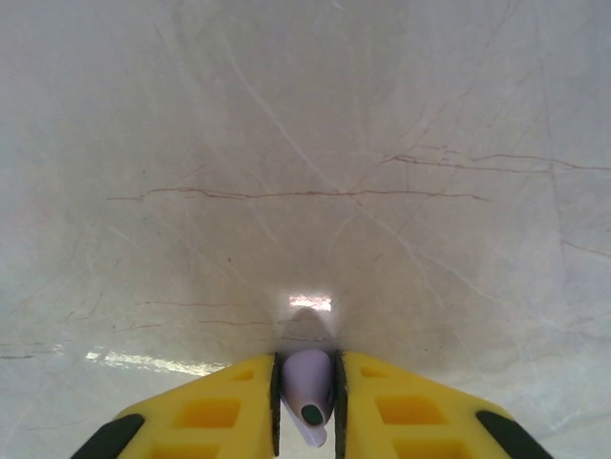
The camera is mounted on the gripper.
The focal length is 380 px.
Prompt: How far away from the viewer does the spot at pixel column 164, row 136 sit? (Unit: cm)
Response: 6.8cm

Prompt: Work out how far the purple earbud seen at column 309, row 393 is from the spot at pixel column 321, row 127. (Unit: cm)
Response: 5.5cm

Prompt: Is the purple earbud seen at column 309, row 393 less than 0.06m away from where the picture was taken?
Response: No

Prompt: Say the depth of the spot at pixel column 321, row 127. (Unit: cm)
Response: 6.7cm

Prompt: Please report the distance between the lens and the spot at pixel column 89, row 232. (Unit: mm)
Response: 77mm

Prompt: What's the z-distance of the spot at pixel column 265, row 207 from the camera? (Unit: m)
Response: 0.074m

